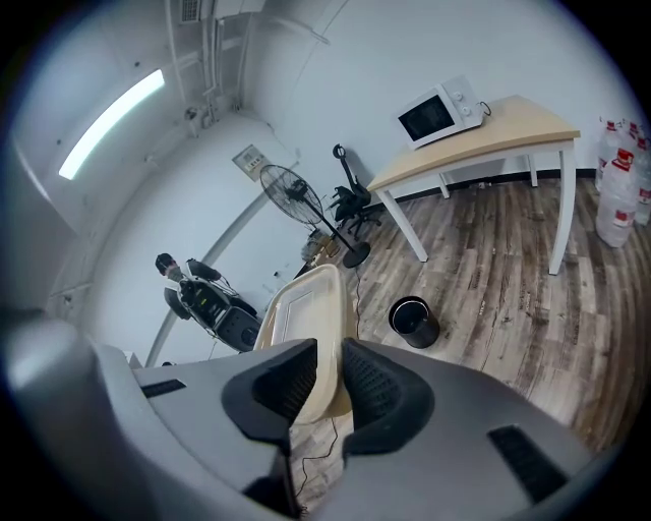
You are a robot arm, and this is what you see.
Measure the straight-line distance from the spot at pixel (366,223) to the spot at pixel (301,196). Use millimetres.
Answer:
approximately 1247 mm
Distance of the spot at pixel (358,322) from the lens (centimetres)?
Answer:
approximately 125.8 cm
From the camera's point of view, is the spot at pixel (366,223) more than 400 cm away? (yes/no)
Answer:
no
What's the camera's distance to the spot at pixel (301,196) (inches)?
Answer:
approximately 61.1 in
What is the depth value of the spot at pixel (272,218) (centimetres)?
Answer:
approximately 249.8 cm
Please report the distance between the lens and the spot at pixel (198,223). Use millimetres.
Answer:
approximately 1939 mm
